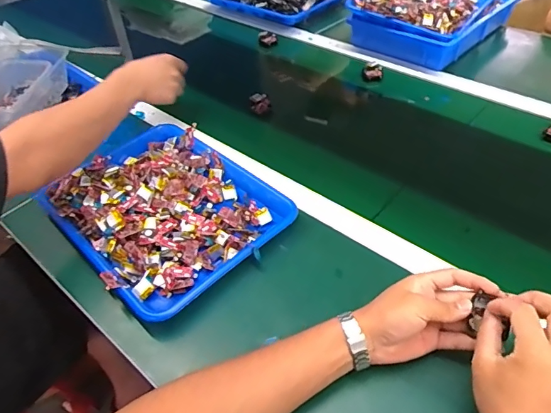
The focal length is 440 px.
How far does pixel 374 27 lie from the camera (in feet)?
3.020

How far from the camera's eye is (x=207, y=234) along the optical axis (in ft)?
1.945

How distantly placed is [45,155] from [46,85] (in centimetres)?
35.5

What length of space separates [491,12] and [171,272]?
0.835 metres

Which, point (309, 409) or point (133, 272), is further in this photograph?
point (133, 272)

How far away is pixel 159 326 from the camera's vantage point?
51.4 cm

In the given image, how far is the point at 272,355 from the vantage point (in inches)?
16.46

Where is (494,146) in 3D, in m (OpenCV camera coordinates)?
(0.611, -0.168, 1.243)

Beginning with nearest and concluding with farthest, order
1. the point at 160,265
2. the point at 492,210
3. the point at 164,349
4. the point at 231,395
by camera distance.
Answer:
the point at 231,395 < the point at 164,349 < the point at 160,265 < the point at 492,210

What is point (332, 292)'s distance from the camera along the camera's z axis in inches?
21.19

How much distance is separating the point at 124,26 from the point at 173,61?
36.81 inches

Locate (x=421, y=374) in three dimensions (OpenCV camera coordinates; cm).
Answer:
(14.9, 17.2, 45.4)

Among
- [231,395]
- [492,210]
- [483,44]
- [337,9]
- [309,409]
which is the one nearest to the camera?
[231,395]

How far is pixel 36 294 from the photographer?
0.680m

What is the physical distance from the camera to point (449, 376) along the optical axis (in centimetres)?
44.7

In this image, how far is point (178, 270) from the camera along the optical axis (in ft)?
1.805

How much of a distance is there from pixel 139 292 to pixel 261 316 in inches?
5.93

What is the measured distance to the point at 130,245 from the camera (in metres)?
0.553

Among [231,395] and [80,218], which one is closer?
[231,395]

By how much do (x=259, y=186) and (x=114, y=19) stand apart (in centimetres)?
112.1

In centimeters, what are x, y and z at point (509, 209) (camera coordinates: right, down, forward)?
(63.7, 0.8, 120.9)

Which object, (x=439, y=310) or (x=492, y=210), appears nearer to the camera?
(x=439, y=310)

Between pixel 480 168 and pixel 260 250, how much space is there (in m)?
0.932
